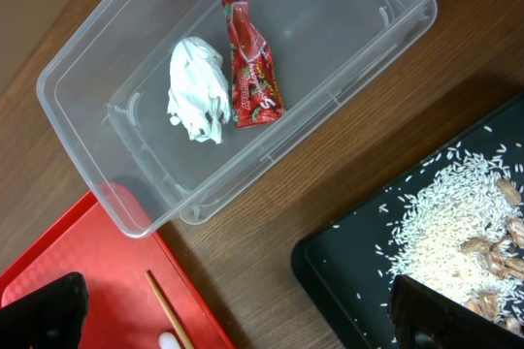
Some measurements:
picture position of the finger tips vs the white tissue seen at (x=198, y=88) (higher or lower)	lower
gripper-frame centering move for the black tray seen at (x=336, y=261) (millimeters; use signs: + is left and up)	[-95, -134]
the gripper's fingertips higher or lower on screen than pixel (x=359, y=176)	lower
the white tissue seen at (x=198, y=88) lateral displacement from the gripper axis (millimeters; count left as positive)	41
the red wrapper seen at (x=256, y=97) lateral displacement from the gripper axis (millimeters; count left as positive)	-17
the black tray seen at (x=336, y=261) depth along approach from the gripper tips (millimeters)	172
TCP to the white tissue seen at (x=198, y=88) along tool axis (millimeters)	252
